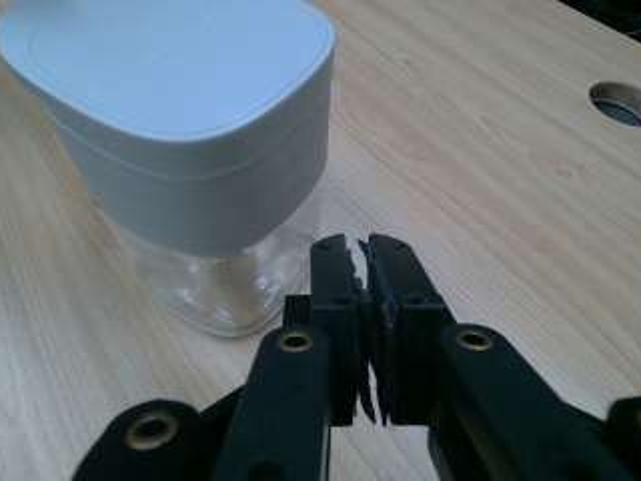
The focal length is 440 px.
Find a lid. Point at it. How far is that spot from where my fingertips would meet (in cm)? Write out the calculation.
Where the fingertips would meet: pixel (354, 265), depth: about 11.2 cm
Lid: pixel (171, 69), depth: about 11.3 cm
Forward = object depth - fingertip depth = 11.3 - 11.2 = 0.1 cm
Right of the fingertips: about -4.7 cm
Down from the fingertips: about -5.1 cm
Total distance = sqrt(forward^2 + right^2 + down^2) = sqrt(0.1^2 + (-4.7)^2 + (-5.1)^2) = 6.9 cm
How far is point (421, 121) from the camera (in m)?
0.280
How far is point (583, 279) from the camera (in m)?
0.218
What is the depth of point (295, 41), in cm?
12.2
